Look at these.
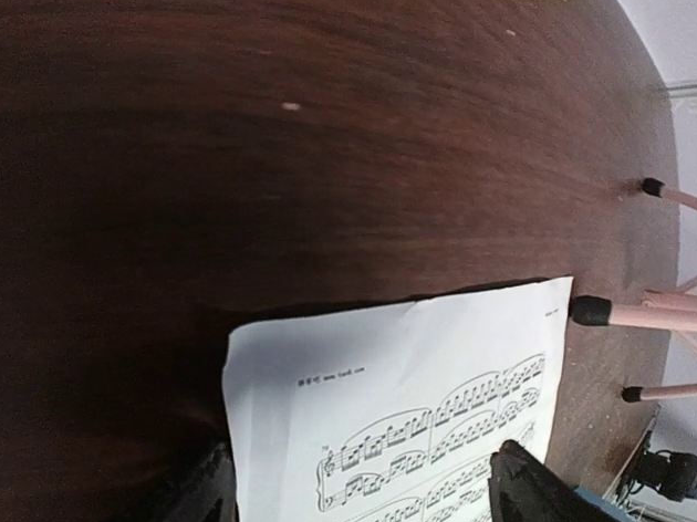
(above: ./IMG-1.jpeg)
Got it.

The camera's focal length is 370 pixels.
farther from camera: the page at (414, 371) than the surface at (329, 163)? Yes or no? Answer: Yes.
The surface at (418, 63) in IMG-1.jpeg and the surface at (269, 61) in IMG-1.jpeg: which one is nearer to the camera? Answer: The surface at (269, 61) in IMG-1.jpeg.
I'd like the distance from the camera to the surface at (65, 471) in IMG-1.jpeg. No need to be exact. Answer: 7 centimeters.
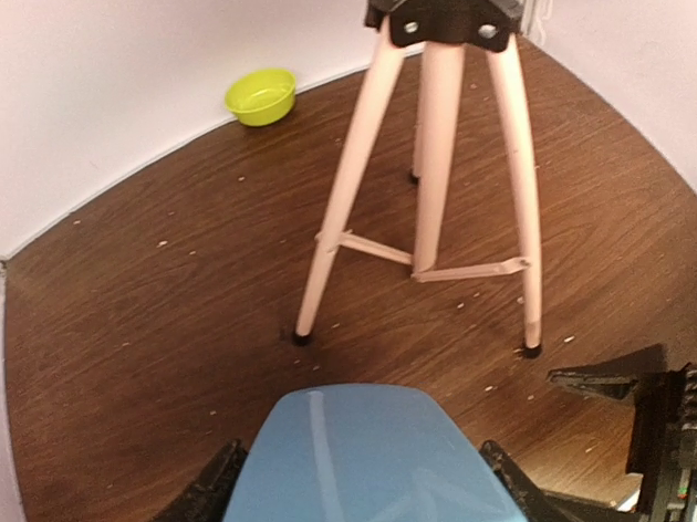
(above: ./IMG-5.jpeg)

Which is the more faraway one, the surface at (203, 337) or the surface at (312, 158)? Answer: The surface at (312, 158).
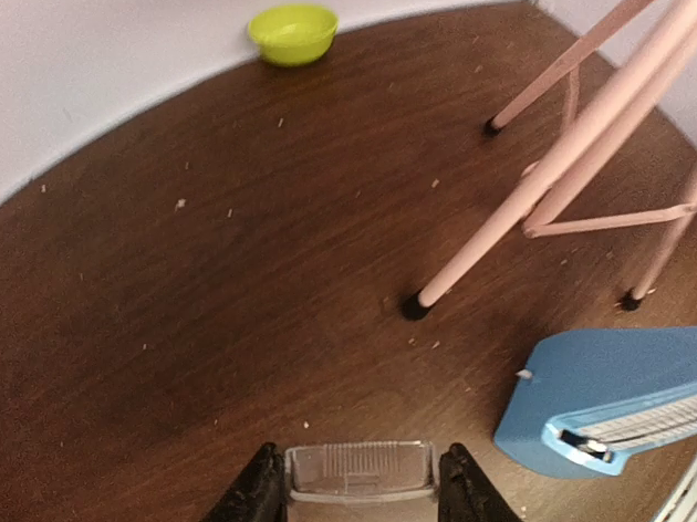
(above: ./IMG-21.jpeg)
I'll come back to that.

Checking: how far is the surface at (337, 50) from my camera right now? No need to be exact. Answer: 46 centimeters.
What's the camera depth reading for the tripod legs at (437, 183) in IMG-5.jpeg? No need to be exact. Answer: 24 centimeters.
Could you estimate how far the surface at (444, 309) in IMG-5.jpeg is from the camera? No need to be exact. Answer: 37 centimeters.
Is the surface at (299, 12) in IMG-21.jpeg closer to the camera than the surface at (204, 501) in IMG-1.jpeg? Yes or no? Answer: No.
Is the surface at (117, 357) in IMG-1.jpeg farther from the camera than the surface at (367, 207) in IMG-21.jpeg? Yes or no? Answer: No.
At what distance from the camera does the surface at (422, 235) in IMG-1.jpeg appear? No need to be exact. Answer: 13 centimeters.
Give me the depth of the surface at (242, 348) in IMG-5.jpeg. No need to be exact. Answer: 38 centimeters.
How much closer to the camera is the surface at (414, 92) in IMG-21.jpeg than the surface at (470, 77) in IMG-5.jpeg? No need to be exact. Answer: 12 centimeters.
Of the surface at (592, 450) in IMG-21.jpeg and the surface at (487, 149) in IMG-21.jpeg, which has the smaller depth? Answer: The surface at (592, 450) in IMG-21.jpeg.
